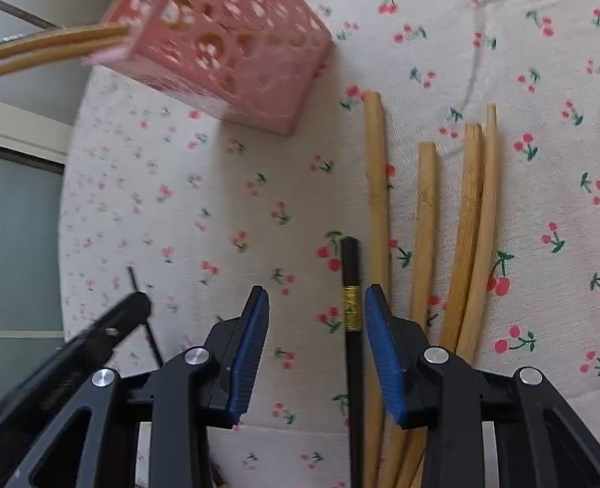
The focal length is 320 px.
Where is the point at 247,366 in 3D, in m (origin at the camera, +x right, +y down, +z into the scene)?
(-0.014, 0.033, 0.080)

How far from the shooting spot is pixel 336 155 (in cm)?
15.0

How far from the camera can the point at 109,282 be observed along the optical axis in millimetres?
256

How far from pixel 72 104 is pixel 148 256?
580 mm

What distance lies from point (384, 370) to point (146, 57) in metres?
0.123

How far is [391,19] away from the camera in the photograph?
138 millimetres

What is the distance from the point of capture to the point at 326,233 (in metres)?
0.150

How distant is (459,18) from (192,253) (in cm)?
20.6

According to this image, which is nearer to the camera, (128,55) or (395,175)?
(128,55)

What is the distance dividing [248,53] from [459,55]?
0.325 ft

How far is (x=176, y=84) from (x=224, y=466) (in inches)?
8.94

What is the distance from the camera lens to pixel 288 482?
15.0 cm

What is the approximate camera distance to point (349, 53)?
0.494 feet

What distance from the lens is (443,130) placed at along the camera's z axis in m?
0.124

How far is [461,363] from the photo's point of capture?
0.227 feet

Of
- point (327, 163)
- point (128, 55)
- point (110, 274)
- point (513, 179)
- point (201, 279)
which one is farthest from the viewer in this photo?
point (110, 274)

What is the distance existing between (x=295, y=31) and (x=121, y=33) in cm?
8.7

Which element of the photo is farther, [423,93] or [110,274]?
[110,274]

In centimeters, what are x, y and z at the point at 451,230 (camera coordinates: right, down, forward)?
(6.1, -0.5, 12.0)

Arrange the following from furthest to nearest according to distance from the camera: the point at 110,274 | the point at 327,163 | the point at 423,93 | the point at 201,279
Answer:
the point at 110,274
the point at 201,279
the point at 327,163
the point at 423,93

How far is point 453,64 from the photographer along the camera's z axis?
4.77 inches

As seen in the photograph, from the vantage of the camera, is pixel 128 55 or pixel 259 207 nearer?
pixel 128 55

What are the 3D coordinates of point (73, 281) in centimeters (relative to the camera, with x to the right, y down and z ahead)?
(-26.8, 5.0, 31.0)
